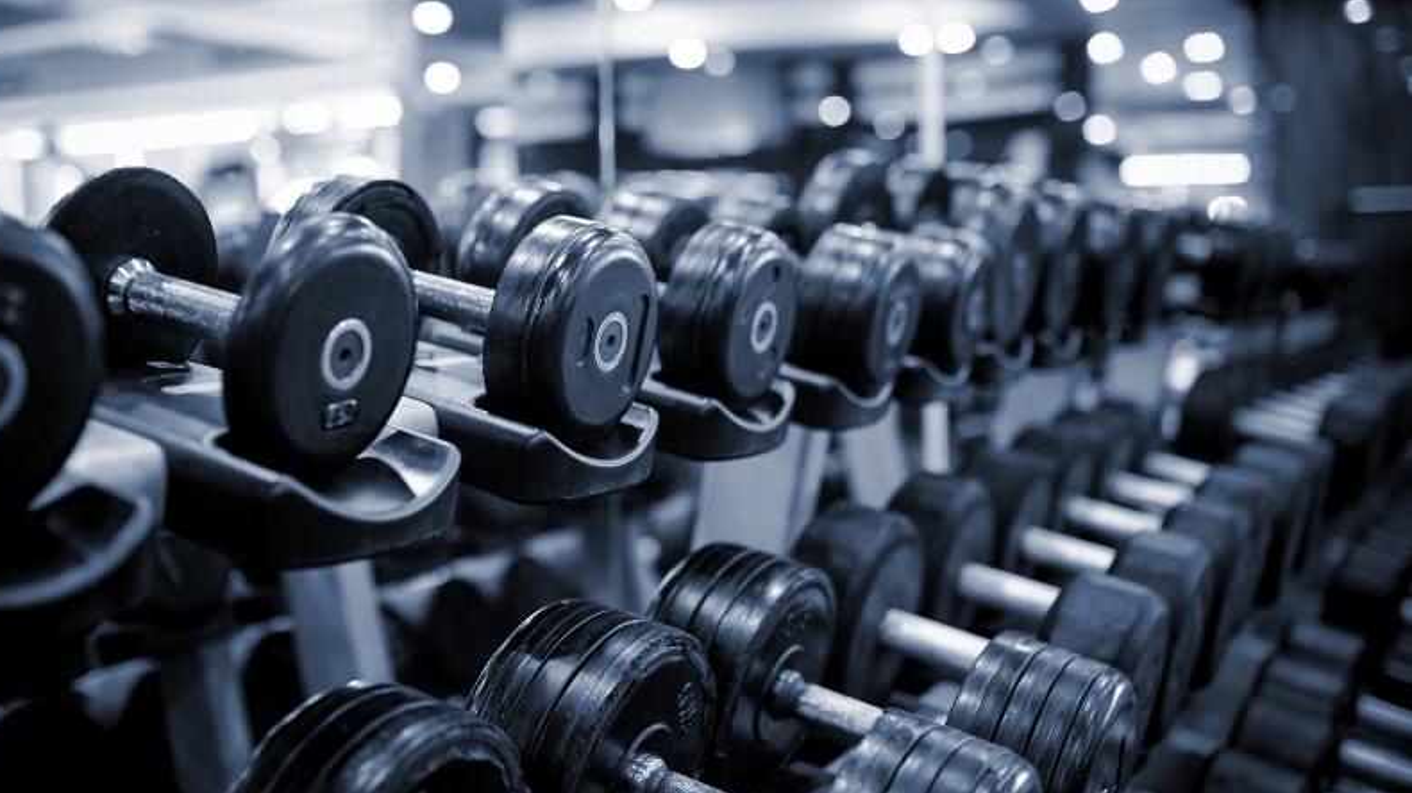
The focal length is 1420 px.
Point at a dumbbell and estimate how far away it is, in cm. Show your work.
Position in the image: (531, 306)
Edges: (317, 184), (646, 374)
Apparent size = sqrt((646 - 317)^2 + (374 - 184)^2) = 380 px
True size ≈ 28.2 cm
Depth = focal length * true size / apparent size = 1420 * 28.2 / 380 = 105.4 cm
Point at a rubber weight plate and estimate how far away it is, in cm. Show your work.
Position in the image: (319, 343)
Edges: (283, 467), (358, 217)
Apparent size = sqrt((358 - 283)^2 + (467 - 217)^2) = 261 px
True size ≈ 16.3 cm
Depth = focal length * true size / apparent size = 1420 * 16.3 / 261 = 88.7 cm
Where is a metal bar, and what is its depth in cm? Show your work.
Position in the image: (170, 300)
Edges: (109, 283), (233, 318)
Apparent size = sqrt((233 - 109)^2 + (318 - 283)^2) = 129 px
True size ≈ 9.0 cm
Depth = focal length * true size / apparent size = 1420 * 9.0 / 129 = 99.1 cm
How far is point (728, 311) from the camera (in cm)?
122.5
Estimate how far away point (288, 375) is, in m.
0.871
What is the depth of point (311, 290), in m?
0.860
